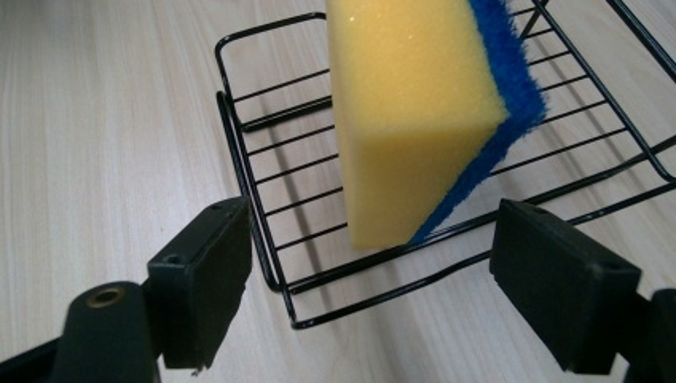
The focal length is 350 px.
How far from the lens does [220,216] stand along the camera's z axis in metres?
0.09

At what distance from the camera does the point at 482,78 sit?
0.06 meters

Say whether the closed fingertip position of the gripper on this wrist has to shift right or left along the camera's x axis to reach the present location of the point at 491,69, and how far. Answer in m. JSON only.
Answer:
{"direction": "right", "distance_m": 0.018}

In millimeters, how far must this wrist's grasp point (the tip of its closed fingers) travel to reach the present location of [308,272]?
90

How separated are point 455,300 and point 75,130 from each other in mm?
260

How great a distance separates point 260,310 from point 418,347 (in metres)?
0.08

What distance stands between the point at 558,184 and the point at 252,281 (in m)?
0.19

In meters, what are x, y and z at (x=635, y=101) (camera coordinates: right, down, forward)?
(0.192, -0.058, 0.221)

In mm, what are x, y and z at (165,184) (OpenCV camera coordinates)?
(-106, -4, 212)

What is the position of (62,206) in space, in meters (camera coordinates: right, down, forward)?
(-0.168, 0.009, 0.210)

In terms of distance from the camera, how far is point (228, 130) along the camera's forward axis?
172 mm

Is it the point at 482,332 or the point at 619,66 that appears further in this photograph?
the point at 619,66

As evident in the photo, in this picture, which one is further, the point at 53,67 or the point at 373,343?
the point at 53,67

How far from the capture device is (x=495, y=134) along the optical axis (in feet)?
0.21

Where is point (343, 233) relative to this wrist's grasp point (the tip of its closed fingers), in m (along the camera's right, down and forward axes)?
(-0.005, 0.018, 0.085)

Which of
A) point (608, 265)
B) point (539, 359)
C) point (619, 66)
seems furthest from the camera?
point (619, 66)

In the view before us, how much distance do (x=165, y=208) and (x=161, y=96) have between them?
82mm

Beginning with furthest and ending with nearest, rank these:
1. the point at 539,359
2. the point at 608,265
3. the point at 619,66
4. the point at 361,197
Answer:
the point at 619,66 > the point at 539,359 > the point at 361,197 > the point at 608,265

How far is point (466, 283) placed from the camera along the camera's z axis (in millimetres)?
185

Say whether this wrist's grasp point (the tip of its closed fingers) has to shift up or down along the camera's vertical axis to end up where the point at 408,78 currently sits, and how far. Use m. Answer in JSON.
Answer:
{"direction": "up", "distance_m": 0.026}

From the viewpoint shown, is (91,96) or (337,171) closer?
(337,171)

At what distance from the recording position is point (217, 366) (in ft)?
0.58

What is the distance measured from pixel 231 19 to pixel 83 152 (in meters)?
0.14

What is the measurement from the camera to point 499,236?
0.10 m

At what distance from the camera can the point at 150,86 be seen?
23.9 cm

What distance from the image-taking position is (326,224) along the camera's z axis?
7.85 inches

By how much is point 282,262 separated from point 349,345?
0.184ft
